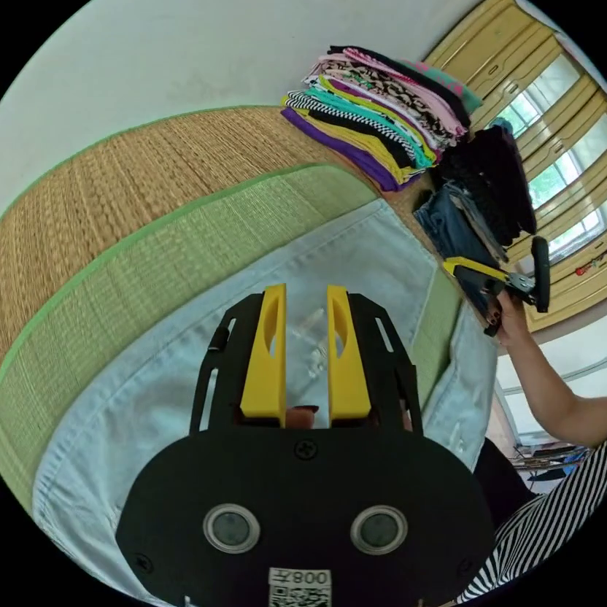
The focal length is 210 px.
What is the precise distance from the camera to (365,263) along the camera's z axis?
0.982ft

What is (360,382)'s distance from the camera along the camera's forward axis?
2.81 inches

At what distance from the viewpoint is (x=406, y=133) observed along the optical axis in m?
0.27

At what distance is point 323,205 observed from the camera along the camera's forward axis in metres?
0.31

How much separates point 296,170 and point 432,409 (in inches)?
18.01

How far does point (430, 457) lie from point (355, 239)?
0.30 m

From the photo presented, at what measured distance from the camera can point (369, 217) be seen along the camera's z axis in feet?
1.12

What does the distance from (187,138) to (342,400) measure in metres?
0.40

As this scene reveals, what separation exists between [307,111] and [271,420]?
0.52 metres

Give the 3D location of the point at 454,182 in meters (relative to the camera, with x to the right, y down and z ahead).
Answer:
(0.506, -0.401, 0.504)

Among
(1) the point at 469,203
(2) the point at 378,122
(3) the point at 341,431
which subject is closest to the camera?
(3) the point at 341,431

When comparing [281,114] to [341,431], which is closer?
[341,431]

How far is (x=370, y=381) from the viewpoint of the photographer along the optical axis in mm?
71

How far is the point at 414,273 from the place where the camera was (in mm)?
347

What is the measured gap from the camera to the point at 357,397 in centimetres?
6.7

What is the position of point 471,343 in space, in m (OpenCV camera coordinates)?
(0.381, 0.095, 0.369)

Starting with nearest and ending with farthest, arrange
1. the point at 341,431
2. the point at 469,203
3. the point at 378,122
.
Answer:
1. the point at 341,431
2. the point at 378,122
3. the point at 469,203

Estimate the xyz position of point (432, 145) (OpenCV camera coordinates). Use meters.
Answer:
(0.244, -0.297, 0.271)

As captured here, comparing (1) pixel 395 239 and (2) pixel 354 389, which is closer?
(2) pixel 354 389

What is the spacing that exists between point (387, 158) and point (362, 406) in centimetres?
43.7

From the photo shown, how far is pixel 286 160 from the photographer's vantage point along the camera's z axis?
0.31 m

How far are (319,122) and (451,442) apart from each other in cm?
68.0
